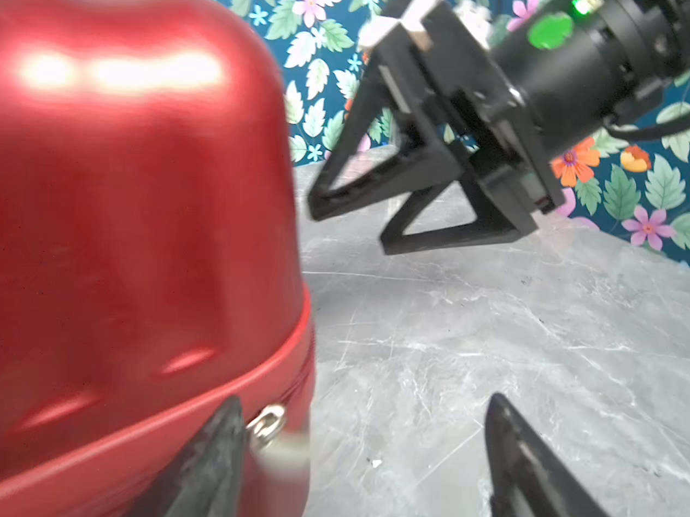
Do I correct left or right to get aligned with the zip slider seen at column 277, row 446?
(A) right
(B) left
(B) left
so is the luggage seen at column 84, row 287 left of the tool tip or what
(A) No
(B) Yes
(B) Yes
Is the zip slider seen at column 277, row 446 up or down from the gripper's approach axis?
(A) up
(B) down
(B) down
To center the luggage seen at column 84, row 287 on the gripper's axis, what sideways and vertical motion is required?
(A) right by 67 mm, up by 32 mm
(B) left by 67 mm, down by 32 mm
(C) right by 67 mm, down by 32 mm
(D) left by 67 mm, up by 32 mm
(D) left by 67 mm, up by 32 mm
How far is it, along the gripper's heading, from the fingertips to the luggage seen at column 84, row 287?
9 mm
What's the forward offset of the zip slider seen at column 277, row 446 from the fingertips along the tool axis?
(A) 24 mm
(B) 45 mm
(A) 24 mm
